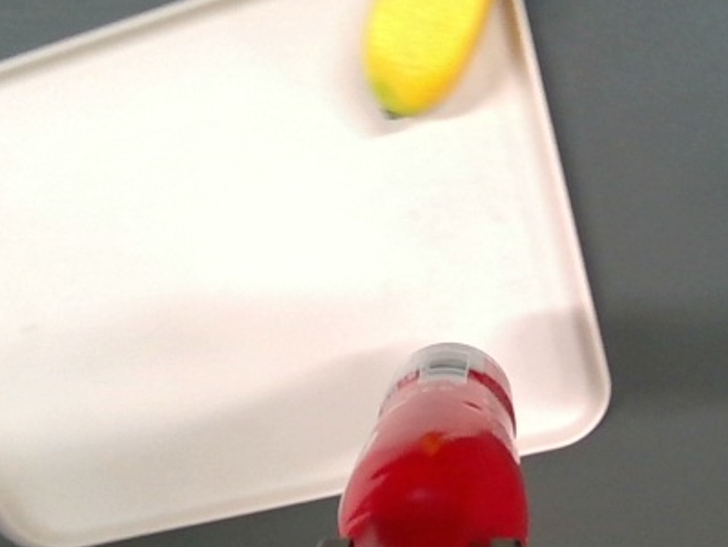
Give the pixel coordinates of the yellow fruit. 427,10
